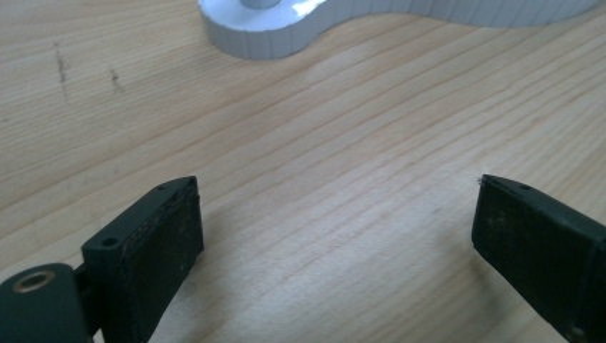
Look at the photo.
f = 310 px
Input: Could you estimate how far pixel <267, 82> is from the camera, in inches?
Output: about 5.3 inches
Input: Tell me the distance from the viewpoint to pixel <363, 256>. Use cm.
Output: about 9.8 centimeters
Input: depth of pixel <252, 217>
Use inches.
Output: about 4.1 inches
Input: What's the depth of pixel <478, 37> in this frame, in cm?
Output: about 14.8 centimeters
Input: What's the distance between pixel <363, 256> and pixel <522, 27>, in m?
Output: about 0.142 meters
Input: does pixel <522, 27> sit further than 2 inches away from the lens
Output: yep
